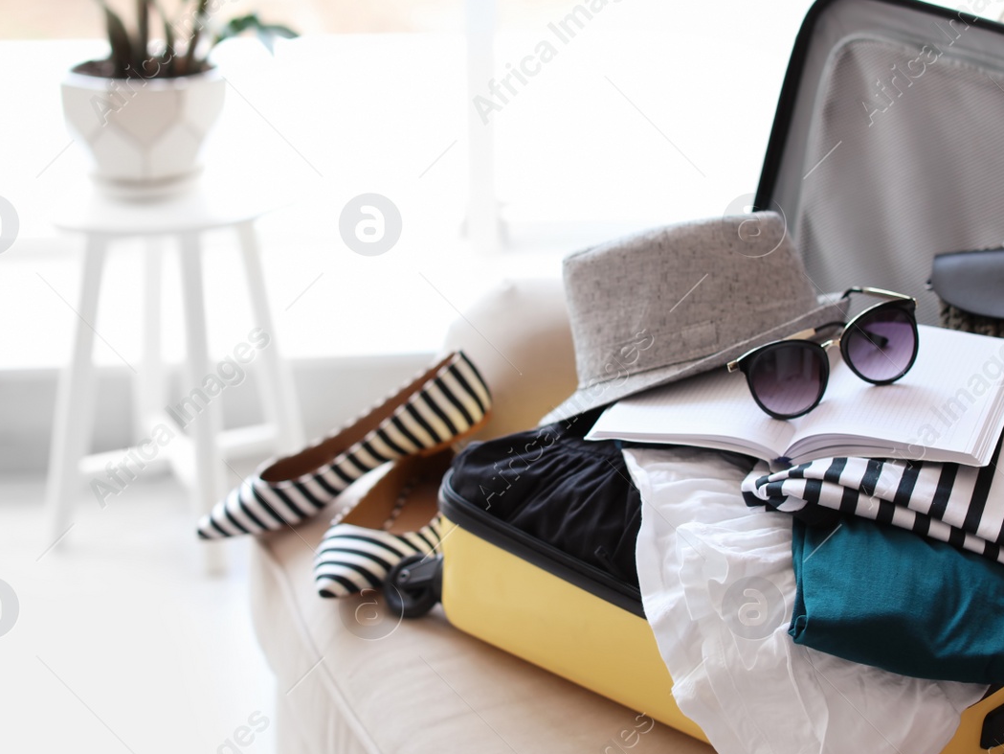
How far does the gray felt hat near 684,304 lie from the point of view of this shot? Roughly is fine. 1.4 meters
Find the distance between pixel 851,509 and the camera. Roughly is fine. 1.2 meters
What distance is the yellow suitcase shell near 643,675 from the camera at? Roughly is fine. 1.2 meters
